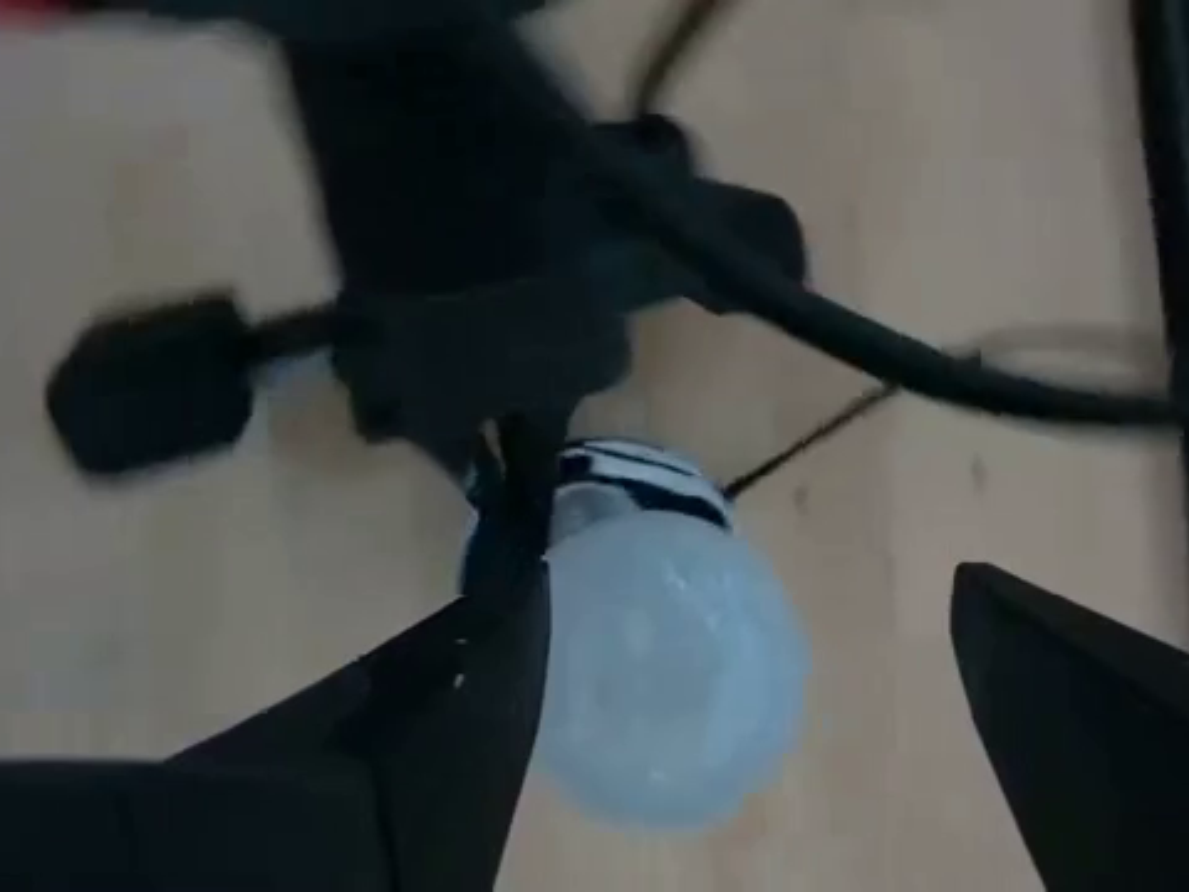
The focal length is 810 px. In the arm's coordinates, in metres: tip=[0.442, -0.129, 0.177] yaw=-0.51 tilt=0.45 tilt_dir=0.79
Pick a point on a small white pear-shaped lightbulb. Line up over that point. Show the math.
Small white pear-shaped lightbulb: at (662, 650)
Where the gripper would land: (702, 564)
Gap right in the picture ≈ -0.008 m
Gap up in the picture ≈ -0.015 m
Picture right, in the arm's axes = (cos(yaw), sin(yaw)) = (cos(-0.51), sin(-0.51)) = (0.873, -0.488)
Picture up, in the arm's axes = (-sin(yaw), cos(yaw)) = (0.488, 0.873)
Move = gap right × picture right + gap up × picture up = -0.008 × (0.873, -0.488) + (-0.015) × (0.488, 0.873) = (-0.014, -0.009) m
New position = tip + move = (0.442, -0.129) + (-0.014, -0.009) = (0.428, -0.138) m
Length of the move = √((-0.014)² + (-0.009)²) = 0.017 m
Lined up already (within 0.02 m)? 0.017 < 0.02, so yes
